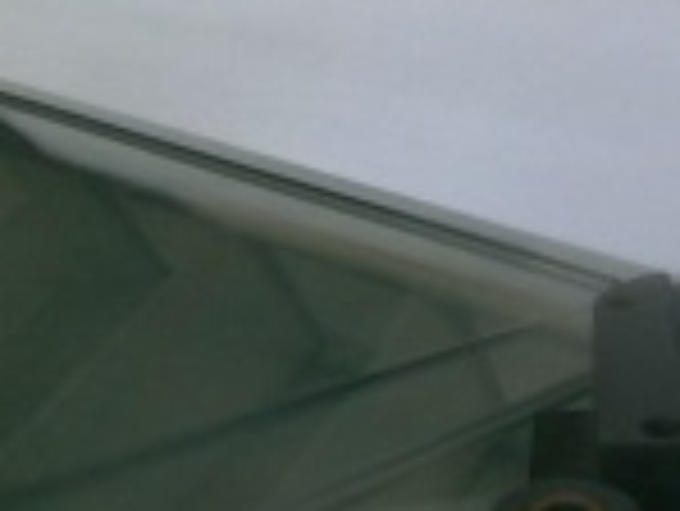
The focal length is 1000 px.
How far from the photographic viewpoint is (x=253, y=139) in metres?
0.286

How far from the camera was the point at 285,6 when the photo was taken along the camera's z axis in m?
0.333

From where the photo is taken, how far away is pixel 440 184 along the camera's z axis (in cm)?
24.5

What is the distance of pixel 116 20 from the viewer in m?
0.363

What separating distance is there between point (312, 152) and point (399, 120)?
0.079ft

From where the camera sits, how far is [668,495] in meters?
0.072

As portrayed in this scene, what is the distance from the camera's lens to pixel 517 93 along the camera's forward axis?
0.259 metres

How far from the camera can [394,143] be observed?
263mm

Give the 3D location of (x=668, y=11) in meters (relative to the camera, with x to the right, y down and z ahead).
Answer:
(0.089, -0.067, 0.261)

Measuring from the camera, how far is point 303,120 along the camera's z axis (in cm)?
28.5

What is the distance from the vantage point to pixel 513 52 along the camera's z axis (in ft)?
0.894

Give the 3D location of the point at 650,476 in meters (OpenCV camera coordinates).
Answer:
(0.023, 0.017, 0.072)

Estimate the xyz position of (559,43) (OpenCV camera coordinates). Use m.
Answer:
(0.060, -0.058, 0.269)
